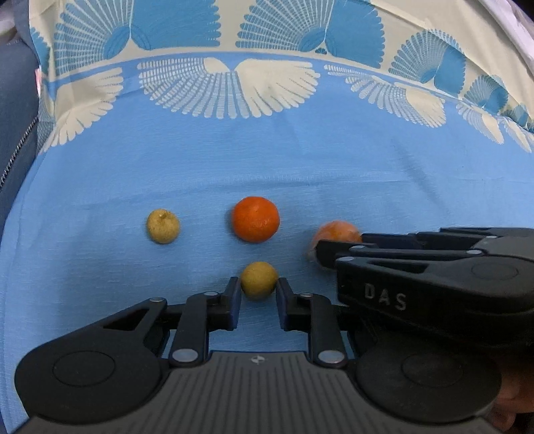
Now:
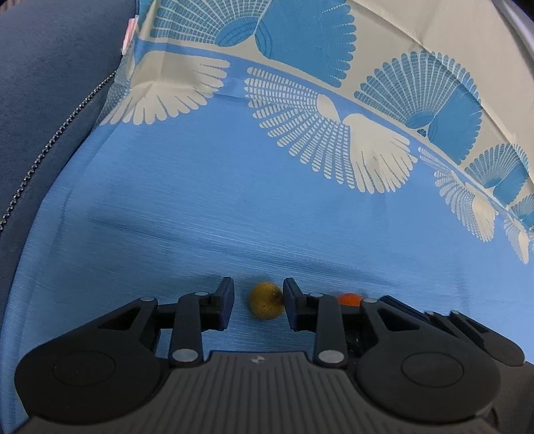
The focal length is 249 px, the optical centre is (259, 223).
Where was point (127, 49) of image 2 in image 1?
[41, 93]
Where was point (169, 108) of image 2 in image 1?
[85, 122]
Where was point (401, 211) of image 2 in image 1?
[308, 119]
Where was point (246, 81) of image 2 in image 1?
[140, 76]
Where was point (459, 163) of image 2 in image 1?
[378, 66]
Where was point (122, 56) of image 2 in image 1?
[39, 99]
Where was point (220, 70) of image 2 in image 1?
[116, 77]
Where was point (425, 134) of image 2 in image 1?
[325, 52]
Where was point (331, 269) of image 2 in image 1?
[231, 186]
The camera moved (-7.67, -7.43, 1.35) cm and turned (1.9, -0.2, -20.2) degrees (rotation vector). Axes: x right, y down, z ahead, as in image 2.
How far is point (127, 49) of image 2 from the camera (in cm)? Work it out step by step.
Match in image 1: (41, 93)
Lens distortion: too large to triangulate
Estimated depth ≈ 21.4 cm
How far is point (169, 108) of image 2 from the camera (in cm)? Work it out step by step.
Match in image 1: (85, 122)
Lens distortion: too large to triangulate
Estimated depth ≈ 25.8 cm
